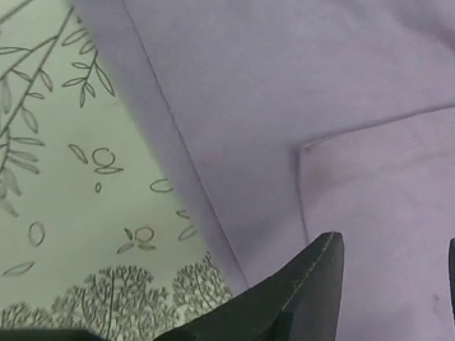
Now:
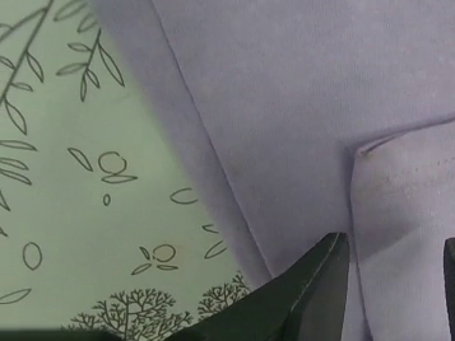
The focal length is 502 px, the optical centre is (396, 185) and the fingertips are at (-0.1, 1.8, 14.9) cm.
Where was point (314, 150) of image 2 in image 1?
[266, 147]
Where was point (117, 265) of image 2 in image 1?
[106, 244]
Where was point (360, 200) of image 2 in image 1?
[307, 190]
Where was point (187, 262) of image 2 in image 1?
[164, 243]
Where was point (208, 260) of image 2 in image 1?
[181, 241]
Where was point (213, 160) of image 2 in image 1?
[185, 157]
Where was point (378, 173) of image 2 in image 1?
[321, 167]
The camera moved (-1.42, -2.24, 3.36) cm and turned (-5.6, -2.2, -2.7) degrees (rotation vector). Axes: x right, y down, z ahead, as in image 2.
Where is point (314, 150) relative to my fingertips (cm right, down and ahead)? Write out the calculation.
Match in image 1: (266, 147)
Lens distortion: small
Without the rotation = (266, 147) rotated by (5.6, 2.2, 2.7) degrees = (288, 92)
Disparity in y = 92 - 150 = -58 px
Pixels from centre = 92 - 185 = -93 px
Depth = (focal length * move down - pixels from centre * move ahead) / disparity = (502 * (-2.24) - (-93) * 3.36) / (-58) = (-1124.48 - (-312.48)) / (-58) = -812 / (-58) = 14.0 cm
Right of the camera = (x - centre x) * depth / focal length = (314 - 396) * 14.0 / 502 = -2.3 cm
Down from the camera = (y - centre y) * depth / focal length = (150 - 185) * 14.0 / 502 = -1.0 cm
Offset = (right, down, depth) - fingertips = (-2.3, -1.0, 14.0) - (-0.1, 1.8, 14.9) = (-2.2, -2.8, -0.9) cm
Is that point where the fingertips would close? no
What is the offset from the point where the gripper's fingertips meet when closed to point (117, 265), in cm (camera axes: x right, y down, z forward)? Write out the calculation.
Match in image 1: (106, 244)
Lens distortion: small
Without the rotation = (106, 244) rotated by (5.6, 2.2, 2.7) degrees = (131, 181)
Disparity in y = 181 - 265 = -84 px
Pixels from centre = 181 - 185 = -4 px
Depth = (focal length * move down - pixels from centre * move ahead) / disparity = (502 * (-2.24) - (-4) * 3.36) / (-84) = (-1124.48 - (-13.44)) / (-84) = -1111.04 / (-84) = 13.2 cm
Right of the camera = (x - centre x) * depth / focal length = (117 - 396) * 13.2 / 502 = -7.3 cm
Down from the camera = (y - centre y) * depth / focal length = (265 - 185) * 13.2 / 502 = 2.1 cm
Offset = (right, down, depth) - fingertips = (-7.3, 2.1, 13.2) - (-0.1, 1.8, 14.9) = (-7.2, 0.3, -1.7) cm
Is that point where the fingertips would close? no
